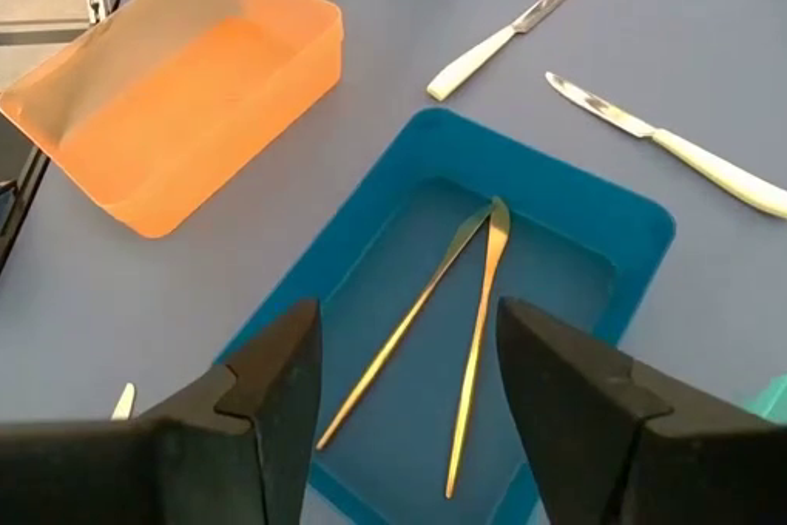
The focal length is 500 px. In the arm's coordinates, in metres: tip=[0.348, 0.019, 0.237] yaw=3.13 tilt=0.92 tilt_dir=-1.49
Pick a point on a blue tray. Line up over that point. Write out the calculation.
Blue tray: at (593, 232)
Spot straight below the gripper: (418, 473)
Error right in the image ~ 0.136 m
Error up in the image ~ 0.155 m
Image right, in the arm's axes = (cos(yaw), sin(yaw)) = (cos(3.13), sin(3.13)) = (-1.000, 0.012)
Image up, in the arm's axes = (-sin(yaw), cos(yaw)) = (-0.012, -1.000)
Move = error right * image right + error up * image up = 0.136 * (-1.000, 0.012) + 0.155 * (-0.012, -1.000) = (-0.138, -0.153) m
Goal = tip + move = (0.348, 0.019) + (-0.138, -0.153) = (0.210, -0.134) m
Length of the move = sqrt((-0.138)**2 + (-0.153)**2) = 0.206 m
Lined up already (within 0.02 m)? 0.206 >= 0.02, so no
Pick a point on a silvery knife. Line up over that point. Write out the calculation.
Silvery knife: at (781, 203)
Spot straight below the gripper: (418, 473)
Error right in the image ~ 0.276 m
Error up in the image ~ 0.173 m
Image right, in the arm's axes = (cos(yaw), sin(yaw)) = (cos(3.13), sin(3.13)) = (-1.000, 0.012)
Image up, in the arm's axes = (-sin(yaw), cos(yaw)) = (-0.012, -1.000)
Move = error right * image right + error up * image up = 0.276 * (-1.000, 0.012) + 0.173 * (-0.012, -1.000) = (-0.278, -0.170) m
Goal = tip + move = (0.348, 0.019) + (-0.278, -0.170) = (0.070, -0.151) m
Length of the move = sqrt((-0.278)**2 + (-0.170)**2) = 0.326 m
Lined up already (within 0.02 m)? 0.326 >= 0.02, so no
